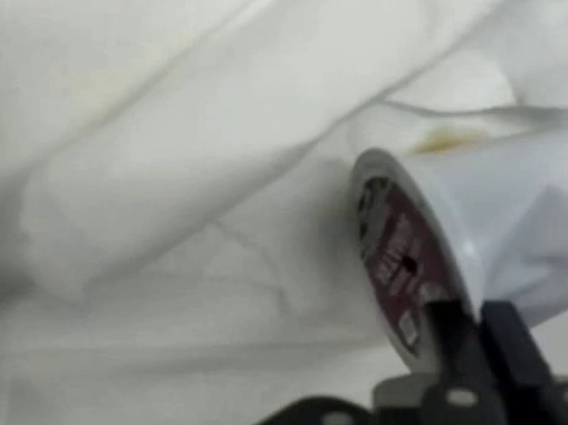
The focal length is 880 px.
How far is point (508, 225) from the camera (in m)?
0.163
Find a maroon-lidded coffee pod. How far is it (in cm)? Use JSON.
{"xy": [546, 220], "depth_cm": 16.5}
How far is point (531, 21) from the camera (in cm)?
17.6
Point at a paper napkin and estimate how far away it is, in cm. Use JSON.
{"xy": [300, 85], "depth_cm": 14.4}
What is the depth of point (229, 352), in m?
0.211
